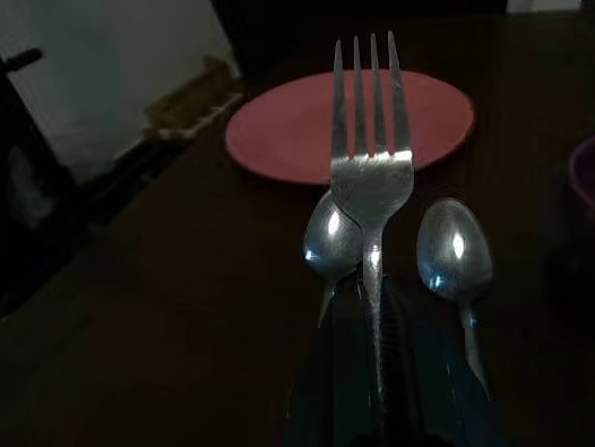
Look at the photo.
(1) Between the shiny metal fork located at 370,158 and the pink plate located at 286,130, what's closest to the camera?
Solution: The shiny metal fork sits closer.
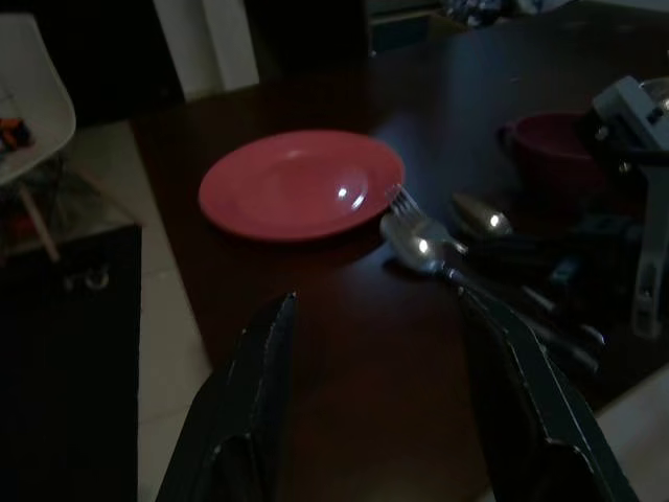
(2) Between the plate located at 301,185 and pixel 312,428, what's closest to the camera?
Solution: Pixel 312,428 sits closer.
